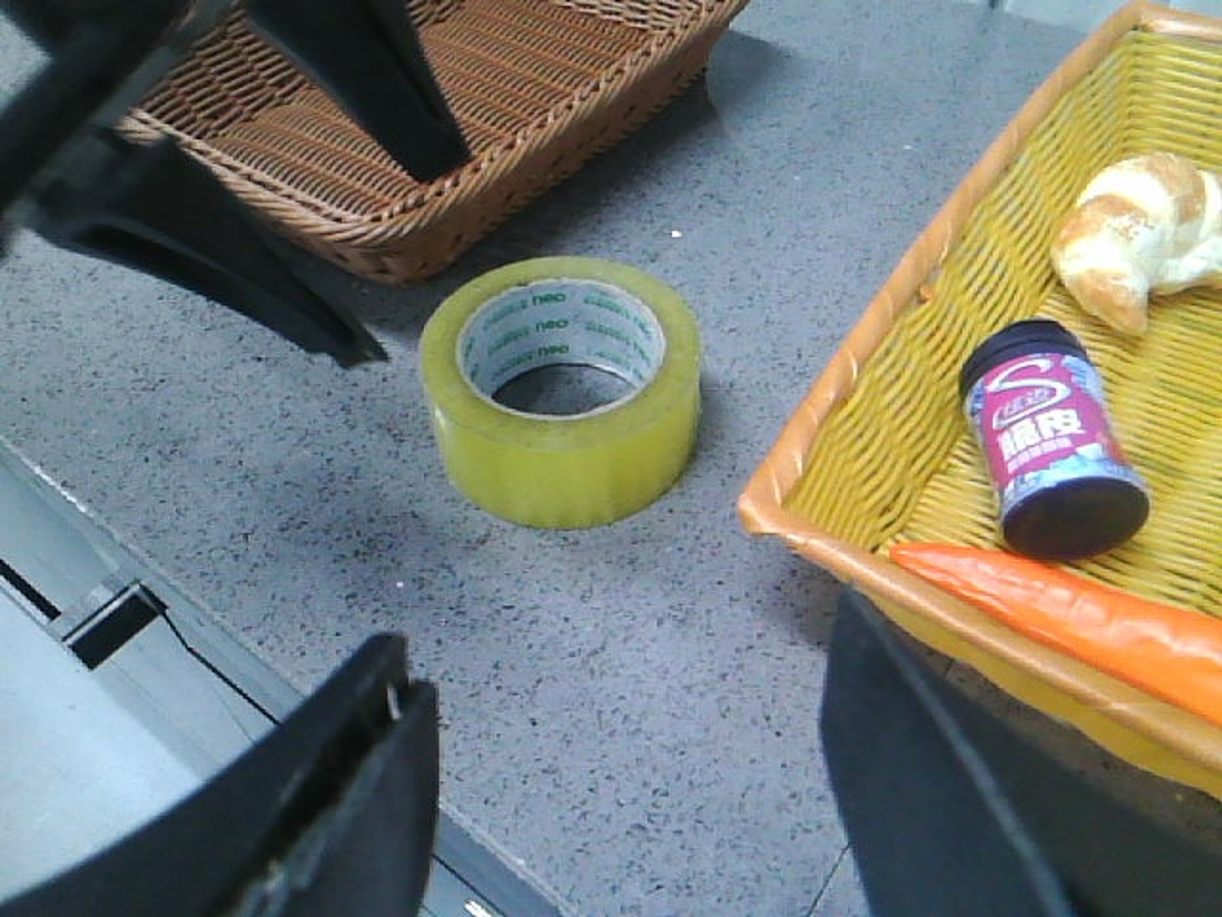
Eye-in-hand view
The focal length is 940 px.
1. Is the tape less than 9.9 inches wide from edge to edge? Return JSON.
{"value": true}
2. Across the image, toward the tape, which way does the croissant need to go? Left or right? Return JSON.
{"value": "left"}
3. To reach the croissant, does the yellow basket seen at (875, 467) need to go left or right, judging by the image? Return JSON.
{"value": "right"}
